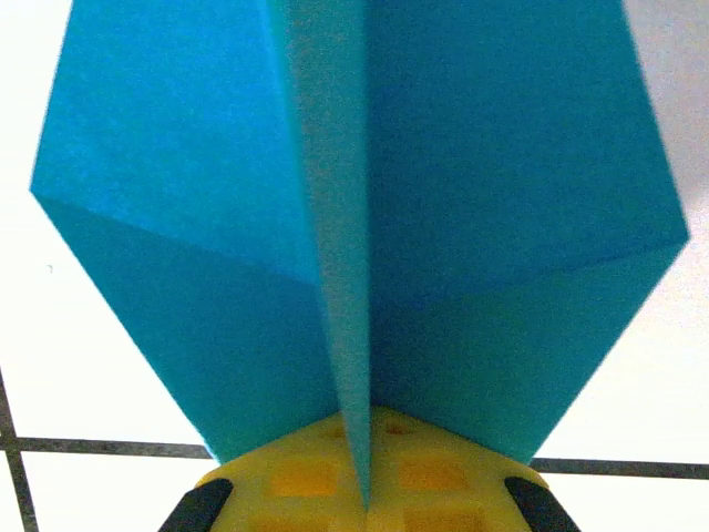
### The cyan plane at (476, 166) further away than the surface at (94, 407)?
Nope

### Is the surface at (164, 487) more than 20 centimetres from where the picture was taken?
Nope

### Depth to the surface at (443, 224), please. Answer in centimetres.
5.0 centimetres

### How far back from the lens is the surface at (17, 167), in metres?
0.086 metres

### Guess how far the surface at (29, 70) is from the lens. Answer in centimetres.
8.1 centimetres

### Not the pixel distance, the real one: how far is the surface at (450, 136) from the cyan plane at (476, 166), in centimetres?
0.5 centimetres

